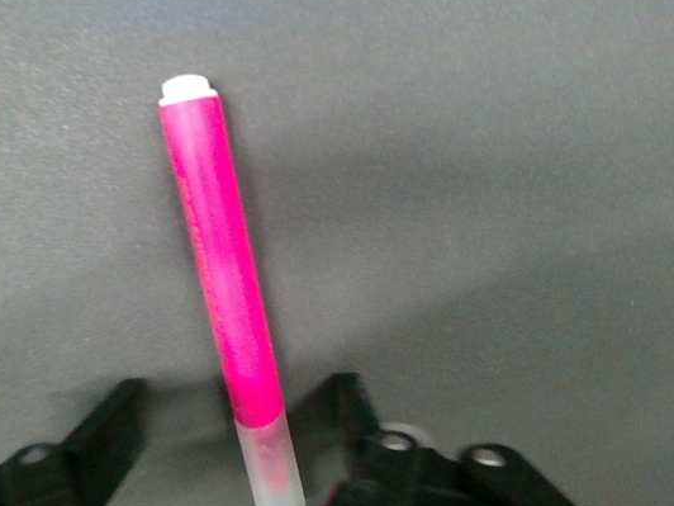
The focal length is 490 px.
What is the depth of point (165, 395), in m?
0.15
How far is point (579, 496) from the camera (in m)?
0.17
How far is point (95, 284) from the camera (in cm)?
14.5
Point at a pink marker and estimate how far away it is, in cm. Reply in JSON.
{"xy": [190, 109], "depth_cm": 12.2}
